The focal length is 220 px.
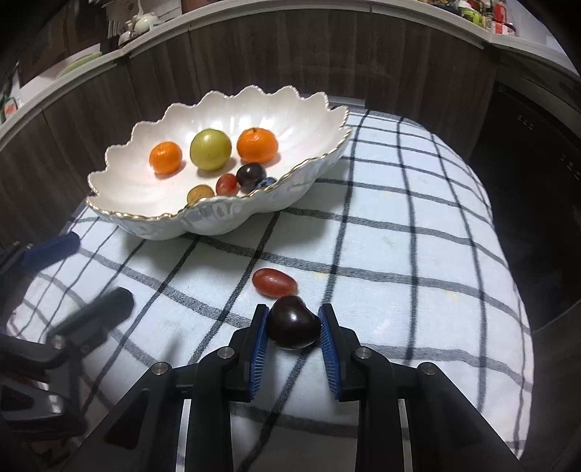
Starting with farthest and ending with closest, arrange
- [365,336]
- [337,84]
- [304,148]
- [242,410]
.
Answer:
[337,84] → [304,148] → [365,336] → [242,410]

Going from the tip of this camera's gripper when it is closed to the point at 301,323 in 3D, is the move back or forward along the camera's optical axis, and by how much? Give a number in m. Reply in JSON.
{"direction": "back", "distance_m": 0.025}

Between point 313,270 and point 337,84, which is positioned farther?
point 337,84

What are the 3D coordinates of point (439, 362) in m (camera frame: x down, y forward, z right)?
(0.070, 0.104, 0.090)

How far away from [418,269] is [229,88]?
80.3 centimetres

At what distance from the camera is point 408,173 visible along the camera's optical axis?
8.78 inches

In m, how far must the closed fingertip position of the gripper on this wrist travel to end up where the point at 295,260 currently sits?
0.045

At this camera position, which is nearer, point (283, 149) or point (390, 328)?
point (390, 328)

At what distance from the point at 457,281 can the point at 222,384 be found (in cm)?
16.6

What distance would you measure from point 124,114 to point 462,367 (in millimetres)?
1188

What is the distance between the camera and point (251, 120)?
28.2 centimetres

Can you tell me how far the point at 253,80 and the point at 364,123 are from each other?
50.6cm

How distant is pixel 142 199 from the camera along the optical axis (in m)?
0.201

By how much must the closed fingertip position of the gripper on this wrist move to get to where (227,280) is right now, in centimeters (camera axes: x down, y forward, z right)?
(-1.5, 2.5, -4.9)

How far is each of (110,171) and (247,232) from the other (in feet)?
0.609

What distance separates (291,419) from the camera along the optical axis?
0.096 m

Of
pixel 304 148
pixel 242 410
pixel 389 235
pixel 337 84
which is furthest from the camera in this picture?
pixel 337 84

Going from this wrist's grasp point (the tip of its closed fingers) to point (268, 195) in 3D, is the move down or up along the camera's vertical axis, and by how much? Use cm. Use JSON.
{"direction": "up", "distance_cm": 7.0}

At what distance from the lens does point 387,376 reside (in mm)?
62

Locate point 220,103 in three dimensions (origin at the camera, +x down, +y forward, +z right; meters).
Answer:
(-0.222, 0.272, -0.110)

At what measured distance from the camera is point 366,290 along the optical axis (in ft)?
0.469

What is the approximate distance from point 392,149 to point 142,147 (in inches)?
13.25

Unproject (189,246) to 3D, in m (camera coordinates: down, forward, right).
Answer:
(-0.004, 0.176, -0.089)

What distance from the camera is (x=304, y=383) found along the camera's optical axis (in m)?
0.110

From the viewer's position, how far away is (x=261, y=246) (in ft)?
0.565

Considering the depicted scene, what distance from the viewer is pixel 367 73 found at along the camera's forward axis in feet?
1.570

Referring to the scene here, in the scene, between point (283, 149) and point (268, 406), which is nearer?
point (268, 406)
